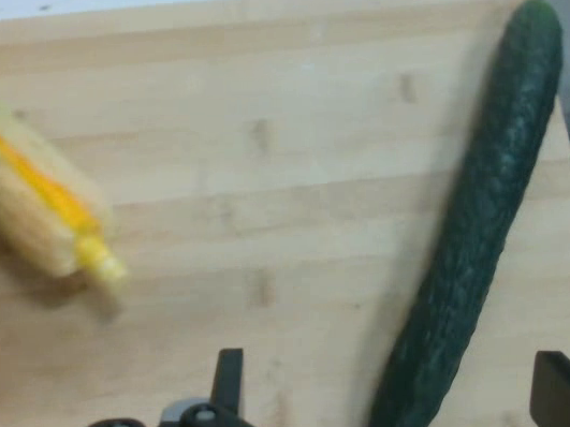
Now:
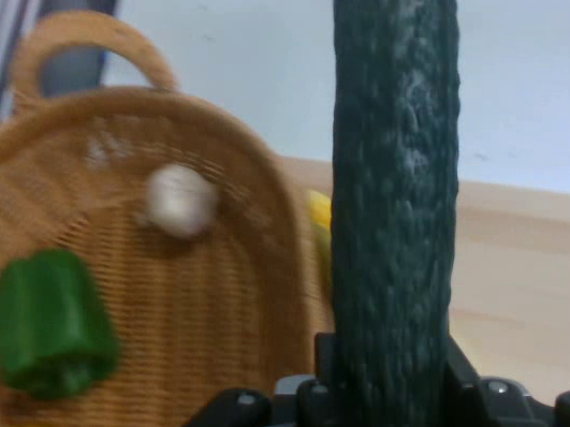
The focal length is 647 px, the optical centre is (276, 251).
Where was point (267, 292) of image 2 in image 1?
out of view
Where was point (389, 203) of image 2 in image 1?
moved
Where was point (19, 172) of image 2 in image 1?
out of view
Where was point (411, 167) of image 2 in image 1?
moved
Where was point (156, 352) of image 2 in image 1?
out of view
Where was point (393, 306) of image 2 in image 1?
moved
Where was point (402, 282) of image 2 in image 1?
moved
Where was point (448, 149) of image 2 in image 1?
moved
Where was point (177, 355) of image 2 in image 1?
out of view
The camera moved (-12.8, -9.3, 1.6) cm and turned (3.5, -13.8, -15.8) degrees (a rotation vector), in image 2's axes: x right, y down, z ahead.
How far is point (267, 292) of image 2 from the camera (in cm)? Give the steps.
Same point in image 1: out of view, so can't triangulate
Depth by eye ≈ 41.7 cm
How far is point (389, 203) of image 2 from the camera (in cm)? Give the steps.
Same point in image 1: it moved, so can't triangulate
Depth by eye ≈ 14.1 cm
